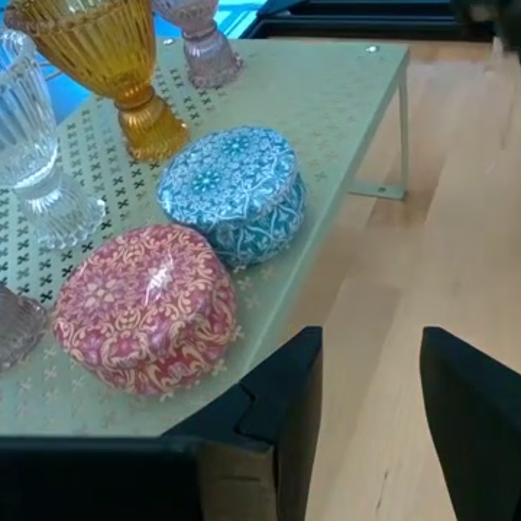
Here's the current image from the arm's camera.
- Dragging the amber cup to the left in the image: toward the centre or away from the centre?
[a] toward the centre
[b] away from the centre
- [b] away from the centre
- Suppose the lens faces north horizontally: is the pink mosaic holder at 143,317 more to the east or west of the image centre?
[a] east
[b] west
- [b] west
